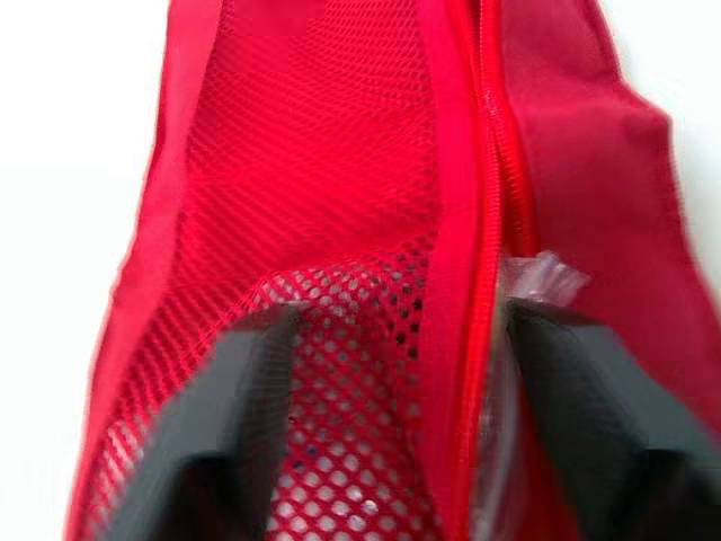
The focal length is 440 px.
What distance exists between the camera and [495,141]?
0.357ft

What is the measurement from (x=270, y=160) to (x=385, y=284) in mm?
61

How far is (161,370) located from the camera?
0.370 ft

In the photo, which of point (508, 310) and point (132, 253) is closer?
point (508, 310)

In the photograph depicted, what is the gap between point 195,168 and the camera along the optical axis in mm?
141

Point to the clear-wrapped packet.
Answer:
(543, 274)

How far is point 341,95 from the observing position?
0.458 ft

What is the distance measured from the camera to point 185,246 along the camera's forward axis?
12.8cm

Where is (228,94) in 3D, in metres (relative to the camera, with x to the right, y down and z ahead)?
(-0.047, -0.062, 0.153)

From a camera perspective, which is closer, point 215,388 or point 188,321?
point 215,388

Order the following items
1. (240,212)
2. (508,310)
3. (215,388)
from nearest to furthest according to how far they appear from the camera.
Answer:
(215,388), (508,310), (240,212)

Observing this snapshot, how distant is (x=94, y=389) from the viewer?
4.65 inches

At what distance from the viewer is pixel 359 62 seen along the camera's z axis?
0.14 meters

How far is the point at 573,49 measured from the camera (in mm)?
128

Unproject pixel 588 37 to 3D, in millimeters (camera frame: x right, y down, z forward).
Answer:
(67, -69, 129)

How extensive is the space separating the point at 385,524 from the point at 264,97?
0.13m

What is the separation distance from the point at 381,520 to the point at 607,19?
0.15 meters
